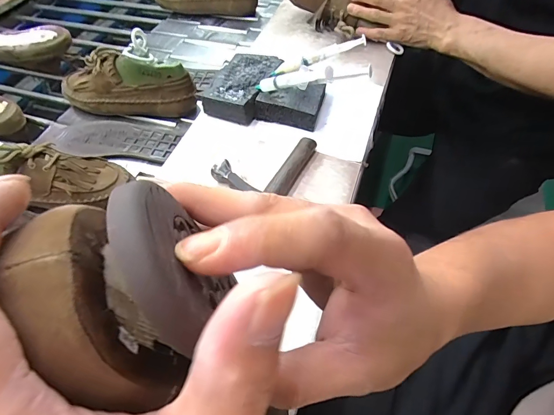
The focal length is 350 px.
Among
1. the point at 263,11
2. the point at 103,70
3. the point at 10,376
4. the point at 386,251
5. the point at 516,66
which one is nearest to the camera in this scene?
the point at 10,376

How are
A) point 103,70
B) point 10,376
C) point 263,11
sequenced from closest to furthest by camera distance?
point 10,376 < point 103,70 < point 263,11

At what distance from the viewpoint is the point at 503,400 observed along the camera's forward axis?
35.5cm

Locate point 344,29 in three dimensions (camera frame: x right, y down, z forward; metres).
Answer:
(0.113, -0.299, 0.590)

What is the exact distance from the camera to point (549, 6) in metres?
0.525

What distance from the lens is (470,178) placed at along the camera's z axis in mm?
722

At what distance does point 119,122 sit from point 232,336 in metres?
0.616

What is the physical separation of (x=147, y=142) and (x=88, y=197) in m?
0.147

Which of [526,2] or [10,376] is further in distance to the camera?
[526,2]

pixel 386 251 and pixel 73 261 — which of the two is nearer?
pixel 73 261

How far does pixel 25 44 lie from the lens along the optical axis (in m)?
0.683

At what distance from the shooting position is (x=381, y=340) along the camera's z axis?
0.504ft

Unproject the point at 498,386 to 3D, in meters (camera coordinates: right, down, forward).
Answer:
(0.229, 0.186, 0.364)

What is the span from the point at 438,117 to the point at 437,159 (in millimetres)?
181

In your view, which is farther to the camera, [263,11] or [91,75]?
[263,11]

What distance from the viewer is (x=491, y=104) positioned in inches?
27.31

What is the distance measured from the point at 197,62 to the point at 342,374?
0.716 metres

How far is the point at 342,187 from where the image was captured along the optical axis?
1.421 feet

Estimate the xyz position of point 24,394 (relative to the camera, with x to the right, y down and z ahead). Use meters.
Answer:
(-0.057, 0.042, 0.079)

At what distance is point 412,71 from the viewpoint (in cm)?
72.5

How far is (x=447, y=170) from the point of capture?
2.350ft

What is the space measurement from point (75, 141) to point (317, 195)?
428mm

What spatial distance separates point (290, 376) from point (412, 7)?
621 mm
